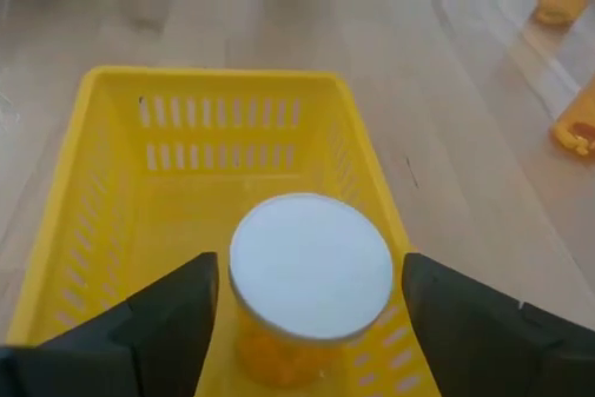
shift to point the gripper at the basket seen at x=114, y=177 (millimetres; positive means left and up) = [80, 12]
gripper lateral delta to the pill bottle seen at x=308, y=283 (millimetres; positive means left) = 3
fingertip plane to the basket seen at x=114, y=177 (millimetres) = 60
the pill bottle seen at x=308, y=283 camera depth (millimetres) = 98
